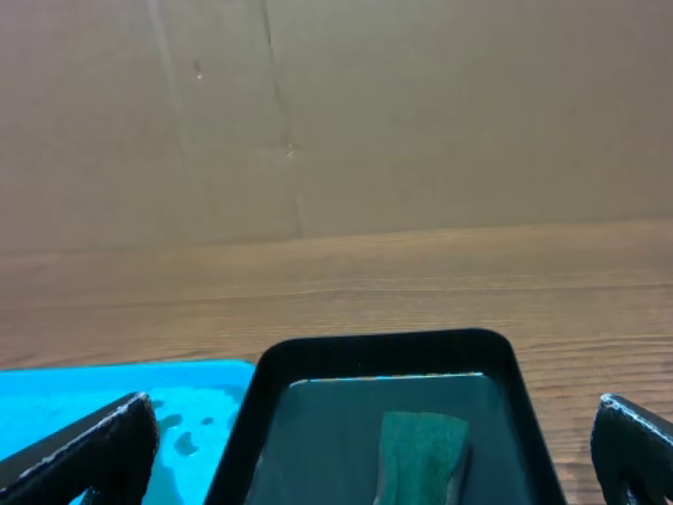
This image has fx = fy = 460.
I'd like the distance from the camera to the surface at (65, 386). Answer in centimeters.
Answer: 41.5
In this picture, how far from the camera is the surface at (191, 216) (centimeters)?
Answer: 67.8
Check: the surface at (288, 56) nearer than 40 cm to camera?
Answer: no
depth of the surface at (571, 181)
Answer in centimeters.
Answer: 57.4
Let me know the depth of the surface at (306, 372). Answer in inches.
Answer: 14.6
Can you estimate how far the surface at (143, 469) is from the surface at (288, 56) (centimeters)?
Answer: 54.8
